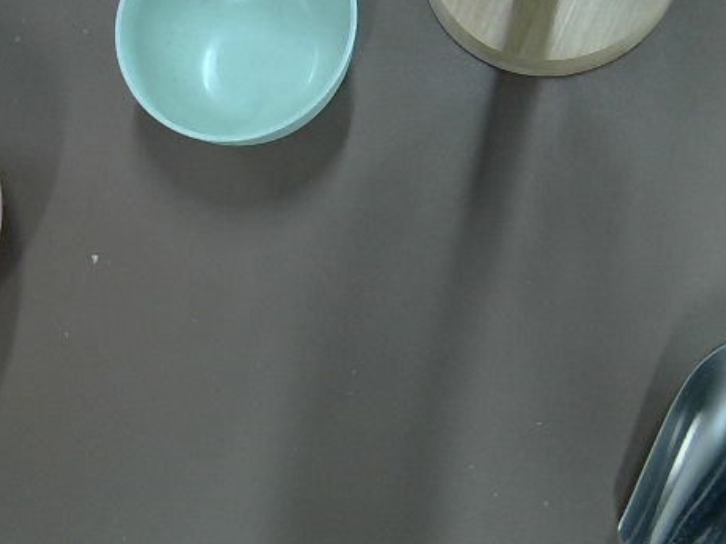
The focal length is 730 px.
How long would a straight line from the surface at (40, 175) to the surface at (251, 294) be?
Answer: 15.8 cm.
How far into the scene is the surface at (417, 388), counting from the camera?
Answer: 40.9 cm.
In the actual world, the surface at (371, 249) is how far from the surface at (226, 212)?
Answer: 9.1 cm.
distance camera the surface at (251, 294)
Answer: 43.0 cm.
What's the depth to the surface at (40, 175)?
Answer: 45.9 cm.
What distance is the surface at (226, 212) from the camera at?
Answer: 43.9 cm.
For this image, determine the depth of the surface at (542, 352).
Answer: 40.4 cm.
